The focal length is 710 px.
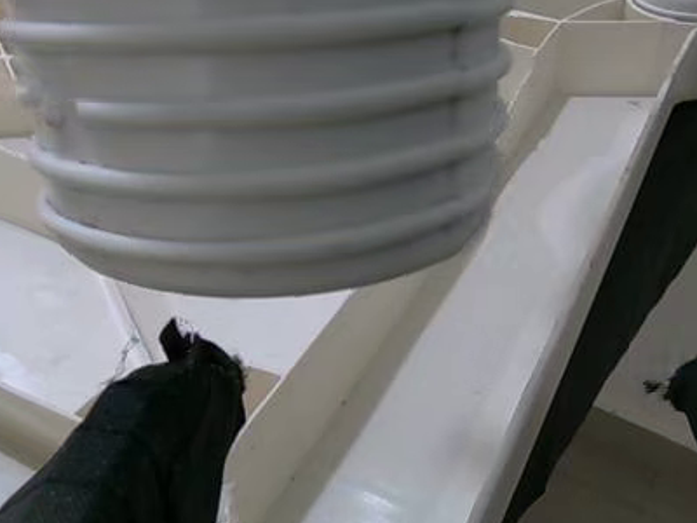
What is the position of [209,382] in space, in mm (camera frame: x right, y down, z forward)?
(-17, 15, 90)

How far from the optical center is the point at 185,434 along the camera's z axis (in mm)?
82

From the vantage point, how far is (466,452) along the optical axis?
17.4cm

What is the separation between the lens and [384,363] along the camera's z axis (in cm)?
20.2

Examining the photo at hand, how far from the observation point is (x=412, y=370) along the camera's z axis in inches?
7.81

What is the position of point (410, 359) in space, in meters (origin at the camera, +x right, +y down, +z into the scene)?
(0.018, 0.028, 0.202)

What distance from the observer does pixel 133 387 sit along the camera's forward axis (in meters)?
0.083

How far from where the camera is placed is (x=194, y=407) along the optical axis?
8.6cm

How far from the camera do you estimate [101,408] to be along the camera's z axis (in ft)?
0.264

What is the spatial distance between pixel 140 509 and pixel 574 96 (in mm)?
301

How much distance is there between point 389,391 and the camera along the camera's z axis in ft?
0.635

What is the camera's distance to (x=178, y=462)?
0.257ft

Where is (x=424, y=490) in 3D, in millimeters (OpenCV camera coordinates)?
(18, 55, 167)
